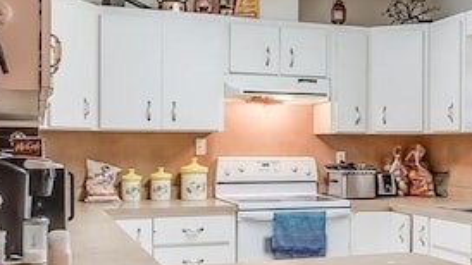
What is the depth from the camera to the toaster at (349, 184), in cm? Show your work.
Opposite edges: (326, 184), (377, 185)
True size parallel to the image plane ~ 36.0 cm
Apparent size = sqrt((377 - 326)**2 + (185 - 184)**2) = 51 px
Focal length ~ 610 px
Distance = focal length * true size / apparent size = 610 * 36.0 / 51 = 430.6 cm
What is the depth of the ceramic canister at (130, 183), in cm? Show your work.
Opposite edges: (131, 167), (131, 203)
True size parallel to the image plane ~ 23.2 cm
Apparent size = 203 - 167 = 36 px
Distance = focal length * true size / apparent size = 610 * 23.2 / 36 = 393.1 cm
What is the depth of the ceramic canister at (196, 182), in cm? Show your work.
Opposite edges: (194, 157), (194, 201)
True size parallel to the image plane ~ 30.4 cm
Apparent size = 201 - 157 = 44 px
Distance = focal length * true size / apparent size = 610 * 30.4 / 44 = 421.5 cm
